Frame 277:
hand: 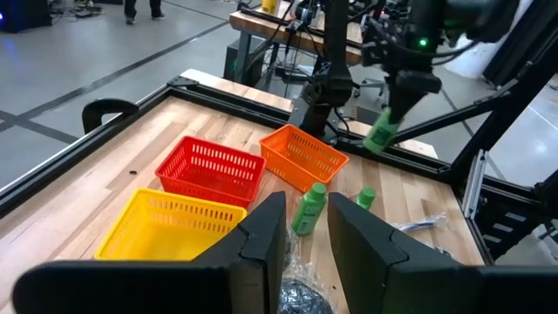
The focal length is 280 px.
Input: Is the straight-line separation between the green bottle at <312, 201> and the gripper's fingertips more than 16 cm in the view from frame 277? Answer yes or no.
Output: yes
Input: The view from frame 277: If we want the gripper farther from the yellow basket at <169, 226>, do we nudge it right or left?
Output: right
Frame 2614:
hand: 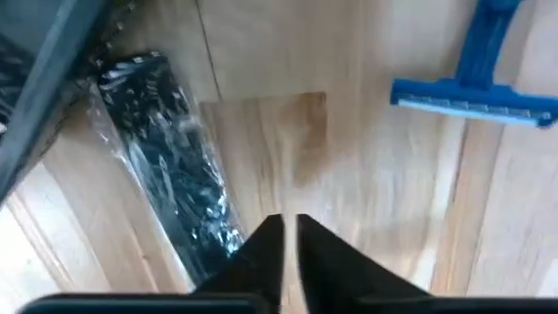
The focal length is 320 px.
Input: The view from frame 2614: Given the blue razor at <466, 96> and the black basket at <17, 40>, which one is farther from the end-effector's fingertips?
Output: black basket
